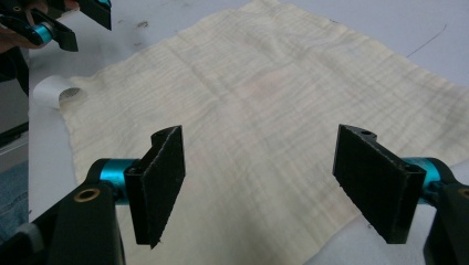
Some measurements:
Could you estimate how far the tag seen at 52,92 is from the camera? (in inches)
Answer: Maybe 9 in.
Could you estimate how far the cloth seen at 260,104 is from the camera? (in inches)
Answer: Maybe 8 in.
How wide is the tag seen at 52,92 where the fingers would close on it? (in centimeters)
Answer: 4 cm
